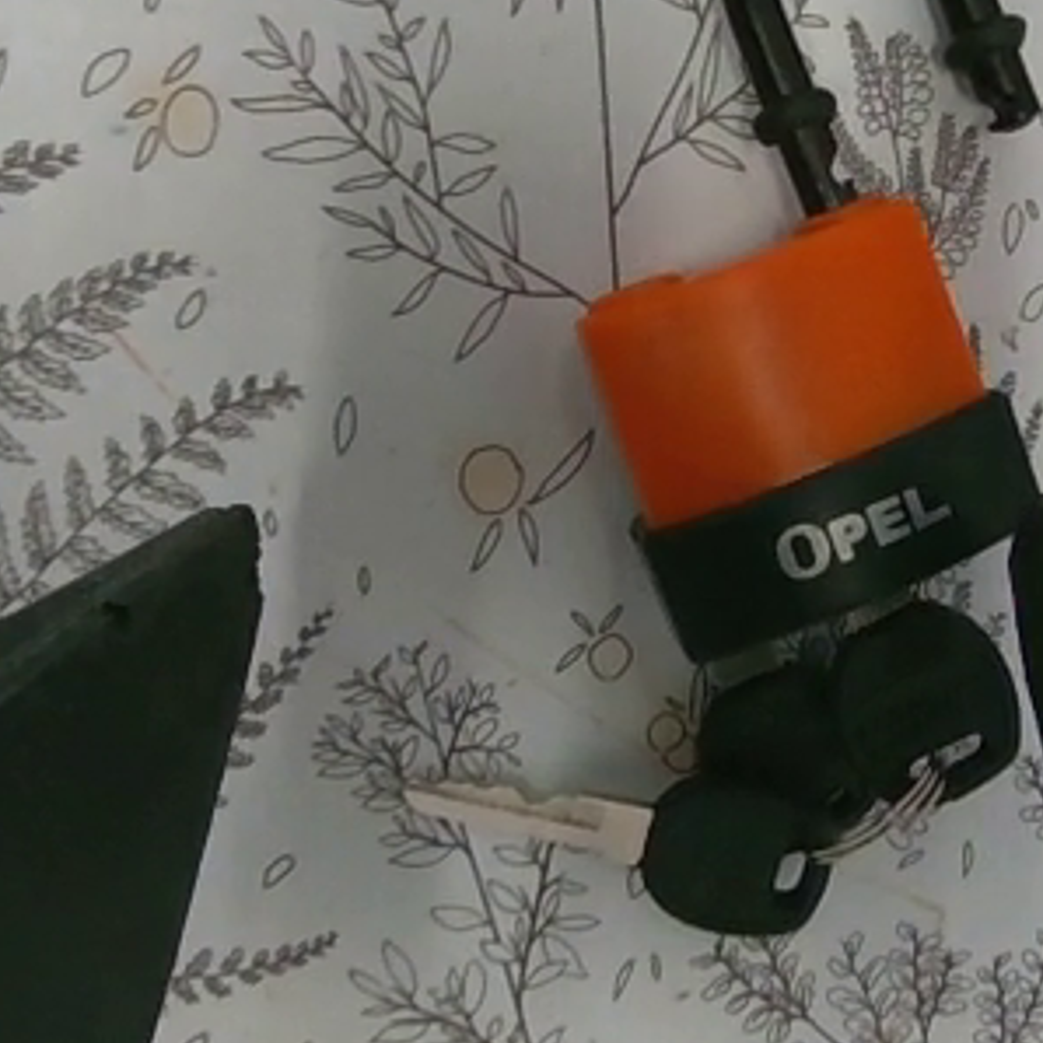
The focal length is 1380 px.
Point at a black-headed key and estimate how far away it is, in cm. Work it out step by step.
Pixel: (722, 852)
Edge pixels: (430, 784), (824, 882)
Size in pixels = √((824 − 430)² + (882 − 784)²) = 406 px
Actual size ≈ 5.1 cm
Distance = focal length × actual size / size in pixels = 1380 × 5.1 / 406 = 17.3 cm
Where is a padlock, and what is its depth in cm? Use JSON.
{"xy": [824, 453], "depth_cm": 15.2}
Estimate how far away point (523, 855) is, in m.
0.178
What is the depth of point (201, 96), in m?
0.161
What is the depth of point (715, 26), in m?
0.168
